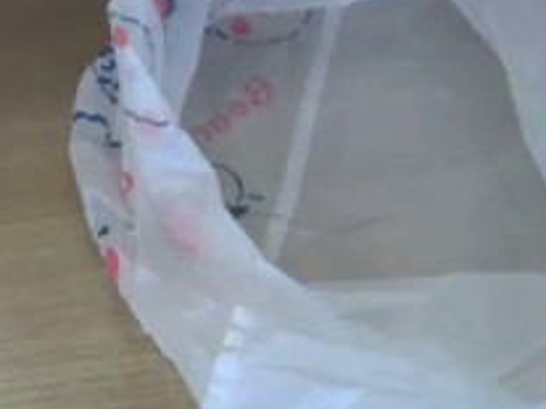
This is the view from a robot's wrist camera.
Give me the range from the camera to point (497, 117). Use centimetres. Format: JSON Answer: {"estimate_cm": 46.6}
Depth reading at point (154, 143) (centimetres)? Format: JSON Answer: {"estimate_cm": 35.1}
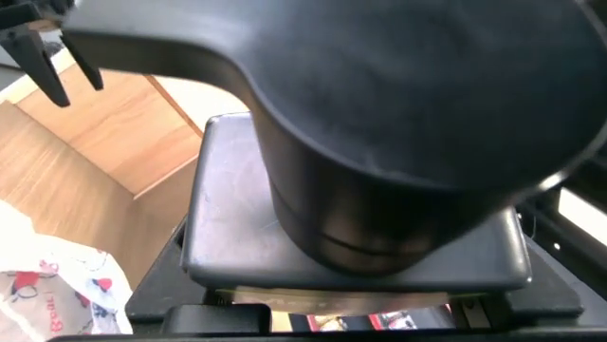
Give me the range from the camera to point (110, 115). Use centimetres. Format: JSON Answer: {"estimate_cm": 70.6}
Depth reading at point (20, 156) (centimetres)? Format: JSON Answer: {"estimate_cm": 56.9}
